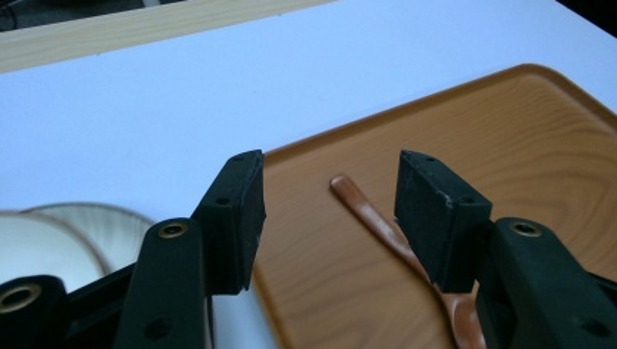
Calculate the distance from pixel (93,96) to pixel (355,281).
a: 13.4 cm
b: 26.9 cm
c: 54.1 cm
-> b
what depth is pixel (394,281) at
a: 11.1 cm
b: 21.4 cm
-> b
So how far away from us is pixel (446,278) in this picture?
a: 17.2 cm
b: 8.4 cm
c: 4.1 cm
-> b
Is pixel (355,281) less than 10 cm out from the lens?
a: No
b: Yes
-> a
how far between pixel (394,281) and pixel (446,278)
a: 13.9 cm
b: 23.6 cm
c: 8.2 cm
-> a
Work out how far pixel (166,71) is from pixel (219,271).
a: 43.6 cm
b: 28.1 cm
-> b
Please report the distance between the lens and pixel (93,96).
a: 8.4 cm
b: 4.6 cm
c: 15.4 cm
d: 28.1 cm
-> d
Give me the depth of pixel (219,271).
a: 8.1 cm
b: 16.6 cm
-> a
